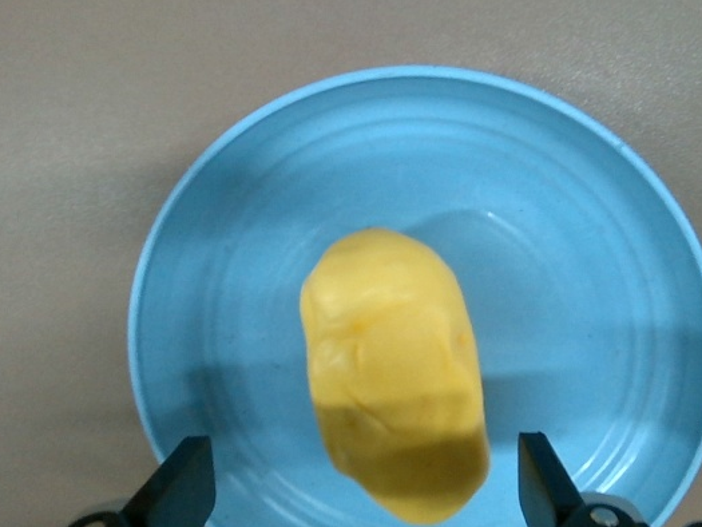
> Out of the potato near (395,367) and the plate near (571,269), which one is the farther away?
the plate
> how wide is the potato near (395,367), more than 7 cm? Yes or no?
no
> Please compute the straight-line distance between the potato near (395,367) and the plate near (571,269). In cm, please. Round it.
8 cm
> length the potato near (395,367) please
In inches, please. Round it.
3 in
